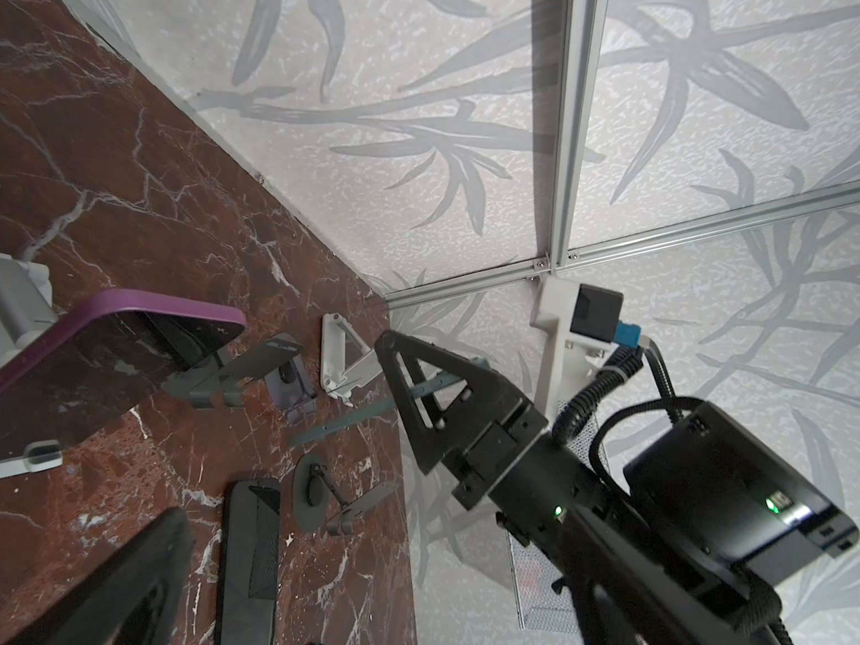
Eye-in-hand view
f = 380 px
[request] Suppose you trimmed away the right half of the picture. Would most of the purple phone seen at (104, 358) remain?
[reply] yes
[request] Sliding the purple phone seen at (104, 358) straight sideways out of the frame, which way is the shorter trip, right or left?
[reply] left
